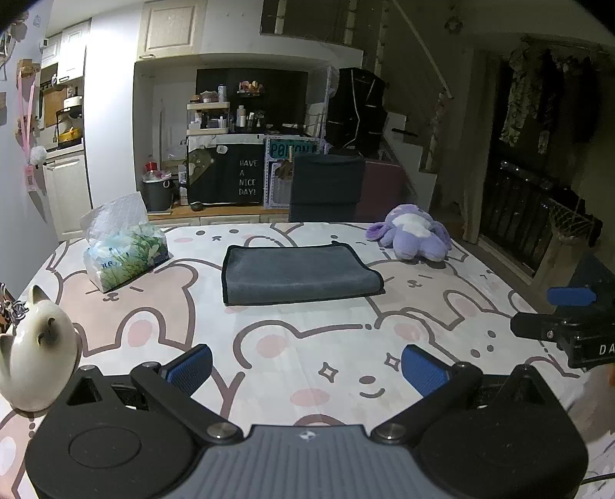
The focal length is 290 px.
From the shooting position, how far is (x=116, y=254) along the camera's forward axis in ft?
1.485

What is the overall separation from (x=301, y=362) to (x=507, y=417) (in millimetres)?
349

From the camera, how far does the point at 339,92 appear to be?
5.785 ft

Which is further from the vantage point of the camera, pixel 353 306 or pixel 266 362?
pixel 353 306

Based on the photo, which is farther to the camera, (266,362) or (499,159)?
(499,159)

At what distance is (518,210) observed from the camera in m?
2.250

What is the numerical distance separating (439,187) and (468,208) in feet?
1.324

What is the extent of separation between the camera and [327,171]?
1.318 meters

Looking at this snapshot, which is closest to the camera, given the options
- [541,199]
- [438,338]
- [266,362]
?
[266,362]

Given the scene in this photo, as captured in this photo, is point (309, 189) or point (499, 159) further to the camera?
point (499, 159)

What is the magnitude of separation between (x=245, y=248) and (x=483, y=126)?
305.0 cm

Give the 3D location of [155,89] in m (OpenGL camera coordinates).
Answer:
(-1.272, 1.621, -1.772)

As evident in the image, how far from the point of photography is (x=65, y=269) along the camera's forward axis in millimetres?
493

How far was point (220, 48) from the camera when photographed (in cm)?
140.7

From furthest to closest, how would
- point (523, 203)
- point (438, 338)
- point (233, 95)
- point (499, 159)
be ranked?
point (499, 159) → point (523, 203) → point (233, 95) → point (438, 338)

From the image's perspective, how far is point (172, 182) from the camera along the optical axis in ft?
6.751

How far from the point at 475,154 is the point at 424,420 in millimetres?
3308

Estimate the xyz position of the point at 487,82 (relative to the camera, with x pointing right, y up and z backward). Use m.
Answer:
(1.947, 2.128, -2.050)

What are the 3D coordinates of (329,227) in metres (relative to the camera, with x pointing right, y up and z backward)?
(0.065, 0.150, -0.789)

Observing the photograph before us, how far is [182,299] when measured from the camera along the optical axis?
471 mm

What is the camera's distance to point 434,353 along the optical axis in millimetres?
420

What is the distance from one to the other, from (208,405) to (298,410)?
110mm

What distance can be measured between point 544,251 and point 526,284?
0.365 metres
